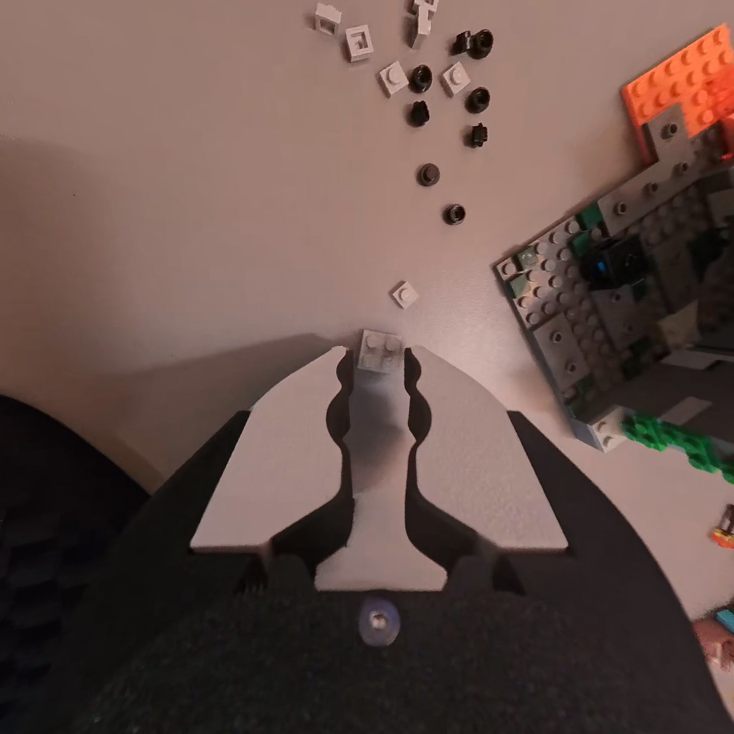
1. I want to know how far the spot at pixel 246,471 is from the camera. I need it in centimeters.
7.8 centimeters
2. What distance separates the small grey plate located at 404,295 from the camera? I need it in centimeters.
14.2 centimeters
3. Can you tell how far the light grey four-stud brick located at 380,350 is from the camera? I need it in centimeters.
14.5 centimeters
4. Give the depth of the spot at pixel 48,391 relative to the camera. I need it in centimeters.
13.4 centimeters
